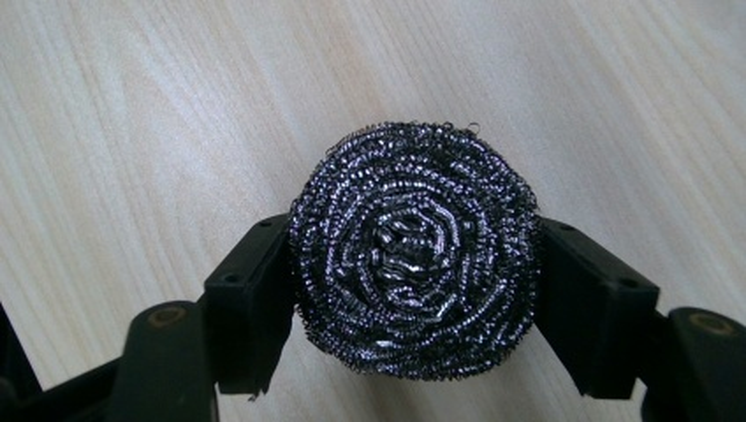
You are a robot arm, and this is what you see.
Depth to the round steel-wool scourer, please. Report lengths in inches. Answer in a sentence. The camera is 2.7 in from the round steel-wool scourer.
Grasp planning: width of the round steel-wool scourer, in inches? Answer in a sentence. That'd be about 1.9 in.
